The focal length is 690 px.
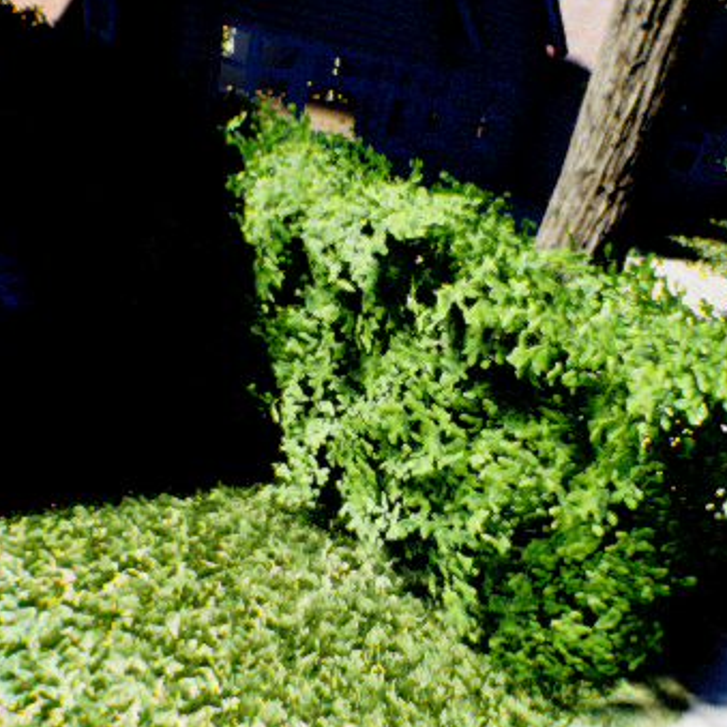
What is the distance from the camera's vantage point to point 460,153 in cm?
1670

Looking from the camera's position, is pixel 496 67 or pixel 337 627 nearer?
pixel 337 627

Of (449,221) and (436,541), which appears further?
(436,541)

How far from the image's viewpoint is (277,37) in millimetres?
10560

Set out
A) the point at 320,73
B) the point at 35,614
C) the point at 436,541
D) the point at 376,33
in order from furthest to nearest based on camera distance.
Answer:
the point at 320,73 > the point at 376,33 > the point at 436,541 > the point at 35,614

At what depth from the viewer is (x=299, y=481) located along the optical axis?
4747 millimetres

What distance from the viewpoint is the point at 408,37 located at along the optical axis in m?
12.4

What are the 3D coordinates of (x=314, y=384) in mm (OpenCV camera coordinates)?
(-312, 149, 4530)

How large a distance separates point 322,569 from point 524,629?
1267 mm

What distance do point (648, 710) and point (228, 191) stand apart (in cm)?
414

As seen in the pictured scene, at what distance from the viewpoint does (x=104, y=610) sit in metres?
3.59

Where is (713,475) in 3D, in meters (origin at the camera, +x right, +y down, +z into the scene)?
(1.57, 0.50, 2.98)

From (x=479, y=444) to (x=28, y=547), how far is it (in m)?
2.61

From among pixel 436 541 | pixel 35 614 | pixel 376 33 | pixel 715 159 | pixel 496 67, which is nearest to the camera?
pixel 35 614

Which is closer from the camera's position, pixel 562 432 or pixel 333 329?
pixel 562 432

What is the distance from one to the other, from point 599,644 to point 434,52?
12.0m

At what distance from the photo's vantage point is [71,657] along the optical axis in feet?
11.1

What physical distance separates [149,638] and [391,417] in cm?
172

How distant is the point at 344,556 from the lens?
4.37 metres

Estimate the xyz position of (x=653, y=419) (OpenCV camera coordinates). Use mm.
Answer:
(1261, 245, 2908)

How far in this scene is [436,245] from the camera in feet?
12.2

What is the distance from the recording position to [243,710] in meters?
3.26

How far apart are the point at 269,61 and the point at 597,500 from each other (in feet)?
77.1
